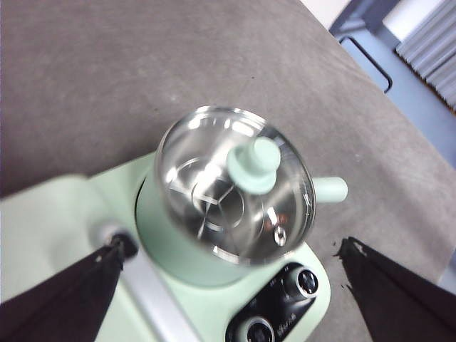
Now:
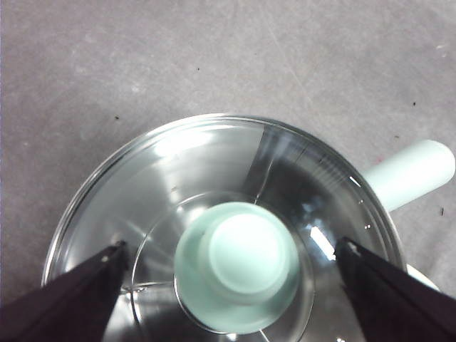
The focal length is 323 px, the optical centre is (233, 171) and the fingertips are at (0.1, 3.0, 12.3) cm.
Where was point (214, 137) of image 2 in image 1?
[247, 128]
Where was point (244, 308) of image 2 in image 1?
[260, 179]
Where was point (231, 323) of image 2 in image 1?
[253, 186]
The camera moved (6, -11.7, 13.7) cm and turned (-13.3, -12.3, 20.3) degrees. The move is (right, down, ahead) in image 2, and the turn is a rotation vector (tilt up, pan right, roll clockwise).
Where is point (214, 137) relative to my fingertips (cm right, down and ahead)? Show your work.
In image 1: (247, 128)
Lens distortion: small
With the camera's turn undone = (247, 128) rotated by (13.3, 12.3, -20.3) degrees = (289, 31)
Shift in y = 31 − 137 = -106 px
Pixels from centre = 31 − 171 = -140 px
Depth = (focal length × move down − pixels from centre × move ahead) ÷ shift = (323 × (-11.7) − (-140) × 13.7) ÷ (-106) = (-3779.1 − (-1918)) ÷ (-106) = -1861.1 ÷ (-106) = 17.6 cm
Right of the camera = (x − centre x) × depth ÷ focal length = (214 − 233) × 17.6 ÷ 323 = -1.0 cm
Down from the camera = (y − centre y) × depth ÷ focal length = (137 − 171) × 17.6 ÷ 323 = -1.9 cm
From the fingertips = (right, down, depth) − fingertips = (-1.0, -1.9, 17.6) − (0.1, 3.0, 12.3) = (-1.1, -4.9, 5.3) cm
Between the fingers? no
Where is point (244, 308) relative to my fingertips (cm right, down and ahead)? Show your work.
In image 1: (260, 179)
Lens distortion: small
With the camera's turn undone = (260, 179) rotated by (13.3, 12.3, -20.3) degrees = (320, 80)
Shift in y = 80 − 308 = -228 px
Pixels from centre = 80 − 171 = -91 px
Depth = (focal length × move down − pixels from centre × move ahead) ÷ shift = (323 × (-11.7) − (-91) × 13.7) ÷ (-228) = (-3779.1 − (-1246.7)) ÷ (-228) = -2532.4 ÷ (-228) = 11.1 cm
Right of the camera = (x − centre x) × depth ÷ focal length = (244 − 233) × 11.1 ÷ 323 = 0.4 cm
Down from the camera = (y − centre y) × depth ÷ focal length = (308 − 171) × 11.1 ÷ 323 = 4.7 cm
From the fingertips = (right, down, depth) − fingertips = (0.4, 4.7, 11.1) − (0.1, 3.0, 12.3) = (0.3, 1.7, -1.2) cm
Between the fingers? maybe
